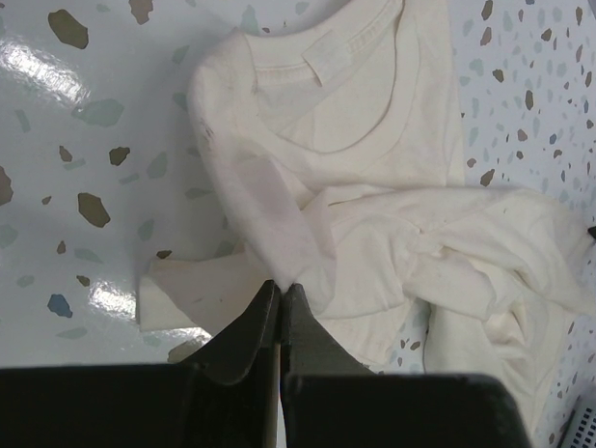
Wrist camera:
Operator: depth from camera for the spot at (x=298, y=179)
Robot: Approx. 262 mm
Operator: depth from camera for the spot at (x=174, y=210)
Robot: Approx. 229 mm
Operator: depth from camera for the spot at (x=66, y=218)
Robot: Approx. 202 mm
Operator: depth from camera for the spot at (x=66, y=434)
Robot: Approx. 30 mm
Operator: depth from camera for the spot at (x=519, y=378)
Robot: Approx. 446 mm
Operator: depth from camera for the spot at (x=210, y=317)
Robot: Approx. 184 mm
